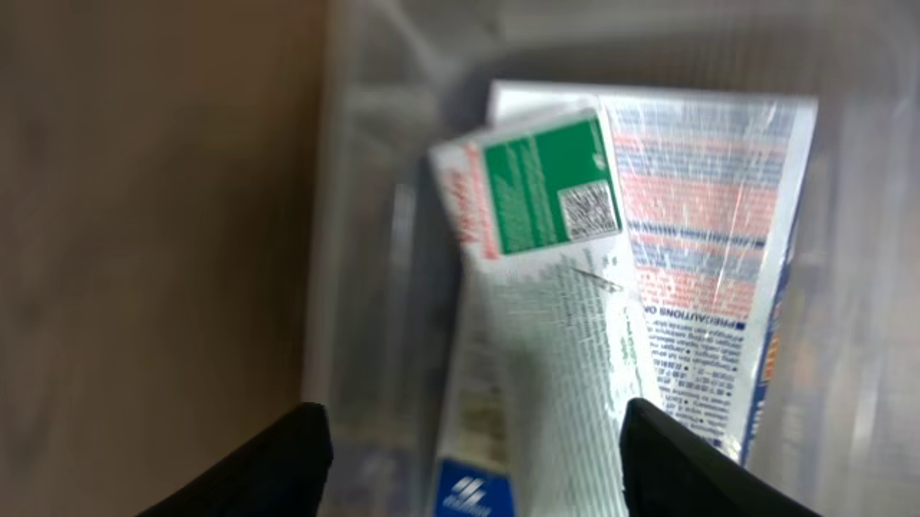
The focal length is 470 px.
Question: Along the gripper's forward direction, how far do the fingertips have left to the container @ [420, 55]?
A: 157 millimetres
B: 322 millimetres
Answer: A

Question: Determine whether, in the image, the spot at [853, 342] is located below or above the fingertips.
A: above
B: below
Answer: A

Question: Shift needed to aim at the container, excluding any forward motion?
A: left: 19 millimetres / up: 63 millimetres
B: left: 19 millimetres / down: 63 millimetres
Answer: A

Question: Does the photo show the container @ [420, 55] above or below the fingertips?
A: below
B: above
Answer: B

